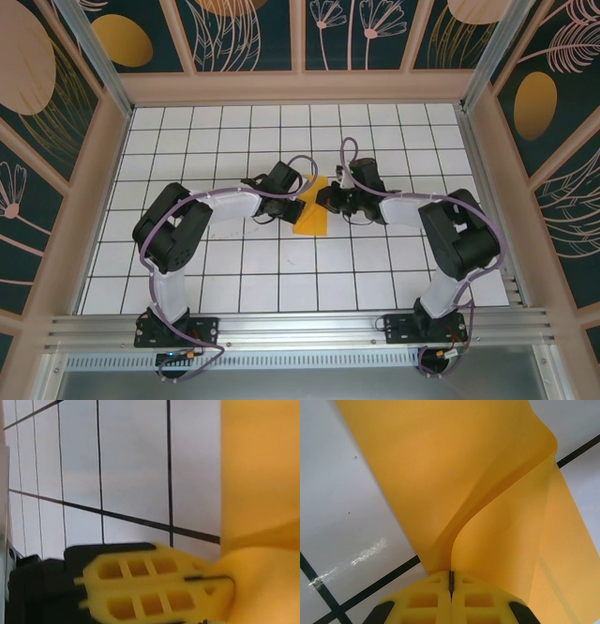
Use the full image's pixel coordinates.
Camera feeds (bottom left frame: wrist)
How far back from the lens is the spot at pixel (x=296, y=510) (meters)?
0.13 meters

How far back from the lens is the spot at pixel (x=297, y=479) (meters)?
0.13 meters

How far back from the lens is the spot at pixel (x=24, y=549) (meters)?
0.56 meters

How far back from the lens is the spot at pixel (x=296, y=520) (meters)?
0.13 meters

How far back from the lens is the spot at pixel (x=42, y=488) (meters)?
0.45 meters

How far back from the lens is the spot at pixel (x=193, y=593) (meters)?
0.14 meters

